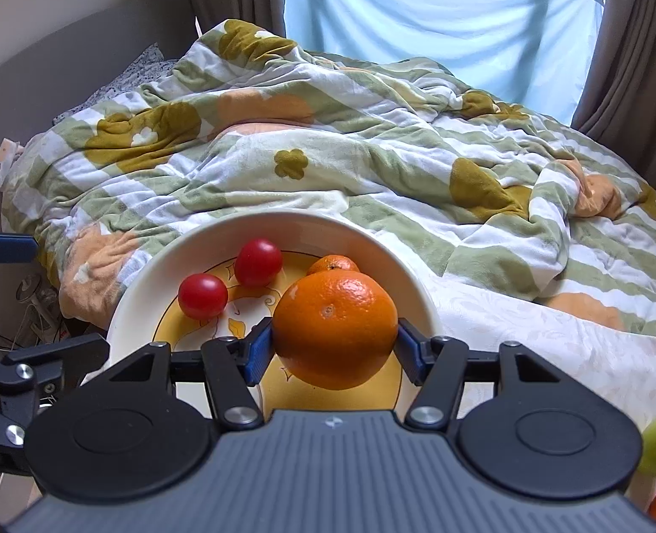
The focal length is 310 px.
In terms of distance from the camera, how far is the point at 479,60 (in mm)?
932

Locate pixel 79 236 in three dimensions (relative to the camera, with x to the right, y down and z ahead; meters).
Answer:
(-0.508, -0.053, 0.496)

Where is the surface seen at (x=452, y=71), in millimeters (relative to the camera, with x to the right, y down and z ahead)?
(496, -770, 1012)

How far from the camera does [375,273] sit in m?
0.20

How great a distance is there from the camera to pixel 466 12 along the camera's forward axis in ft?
2.64

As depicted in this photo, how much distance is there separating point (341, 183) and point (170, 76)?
63.6 cm

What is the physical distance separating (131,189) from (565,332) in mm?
735

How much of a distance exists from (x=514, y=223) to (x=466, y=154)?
274 mm

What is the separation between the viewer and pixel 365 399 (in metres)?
0.16

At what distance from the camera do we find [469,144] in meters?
0.66

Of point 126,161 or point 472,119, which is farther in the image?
point 472,119

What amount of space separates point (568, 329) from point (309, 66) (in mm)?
717

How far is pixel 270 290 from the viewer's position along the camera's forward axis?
0.679 ft

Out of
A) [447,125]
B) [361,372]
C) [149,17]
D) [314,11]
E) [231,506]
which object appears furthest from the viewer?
[314,11]

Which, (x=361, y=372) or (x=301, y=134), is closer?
(x=361, y=372)

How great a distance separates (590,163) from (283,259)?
3.080 feet

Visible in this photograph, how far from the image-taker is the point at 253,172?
54.0cm

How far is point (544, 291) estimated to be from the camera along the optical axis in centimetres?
39.8

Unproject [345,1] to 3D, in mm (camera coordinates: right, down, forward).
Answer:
(66, -1059, 938)

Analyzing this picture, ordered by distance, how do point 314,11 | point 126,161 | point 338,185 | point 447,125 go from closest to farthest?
point 338,185 < point 126,161 < point 447,125 < point 314,11

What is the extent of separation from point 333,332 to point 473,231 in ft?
1.43

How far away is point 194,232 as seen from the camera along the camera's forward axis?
201mm

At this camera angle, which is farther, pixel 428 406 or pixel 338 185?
pixel 338 185
